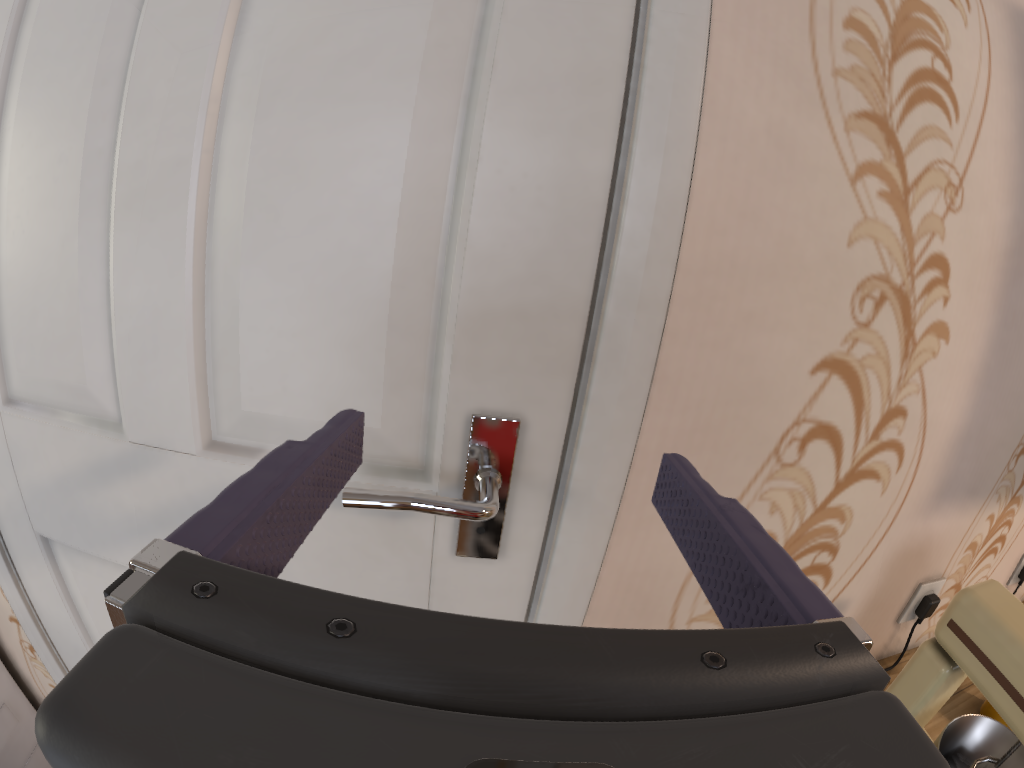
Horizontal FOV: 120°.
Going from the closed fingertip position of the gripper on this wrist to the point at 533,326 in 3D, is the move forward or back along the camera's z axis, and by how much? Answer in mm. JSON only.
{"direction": "forward", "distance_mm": 181}

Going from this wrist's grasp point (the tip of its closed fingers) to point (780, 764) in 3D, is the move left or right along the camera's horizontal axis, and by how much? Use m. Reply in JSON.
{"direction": "right", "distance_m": 0.035}

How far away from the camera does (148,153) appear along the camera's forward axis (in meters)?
0.308

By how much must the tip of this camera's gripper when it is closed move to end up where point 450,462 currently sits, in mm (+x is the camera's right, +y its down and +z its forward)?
(-54, 36, 215)

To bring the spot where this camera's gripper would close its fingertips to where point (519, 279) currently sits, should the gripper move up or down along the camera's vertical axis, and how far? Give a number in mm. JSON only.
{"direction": "up", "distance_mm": 113}

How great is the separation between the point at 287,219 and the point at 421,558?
1.090 ft

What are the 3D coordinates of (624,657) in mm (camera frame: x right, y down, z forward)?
(17, 42, 66)

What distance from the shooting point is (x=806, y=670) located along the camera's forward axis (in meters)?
0.062

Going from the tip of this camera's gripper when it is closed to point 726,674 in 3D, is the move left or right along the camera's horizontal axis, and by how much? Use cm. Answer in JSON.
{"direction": "right", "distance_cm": 3.3}

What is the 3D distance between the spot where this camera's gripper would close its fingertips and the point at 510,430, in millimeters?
203

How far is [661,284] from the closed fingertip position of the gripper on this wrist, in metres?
0.227

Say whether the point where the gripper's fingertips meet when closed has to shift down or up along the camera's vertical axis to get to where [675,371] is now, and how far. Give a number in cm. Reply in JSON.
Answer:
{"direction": "up", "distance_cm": 4.3}

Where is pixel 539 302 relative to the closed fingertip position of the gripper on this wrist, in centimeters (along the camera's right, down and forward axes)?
(2.1, -9.6, 17.5)

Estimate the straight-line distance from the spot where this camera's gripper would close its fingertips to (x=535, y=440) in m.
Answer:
0.215

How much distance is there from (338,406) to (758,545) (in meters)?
0.353

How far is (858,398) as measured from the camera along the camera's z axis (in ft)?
1.368

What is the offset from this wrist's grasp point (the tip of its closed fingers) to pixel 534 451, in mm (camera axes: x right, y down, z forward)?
(19, 26, 217)

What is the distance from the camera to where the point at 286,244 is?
0.353 metres

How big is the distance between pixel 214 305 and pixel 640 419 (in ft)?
1.252

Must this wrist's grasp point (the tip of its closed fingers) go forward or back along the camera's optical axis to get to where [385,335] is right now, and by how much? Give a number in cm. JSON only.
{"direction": "forward", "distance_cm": 17.8}
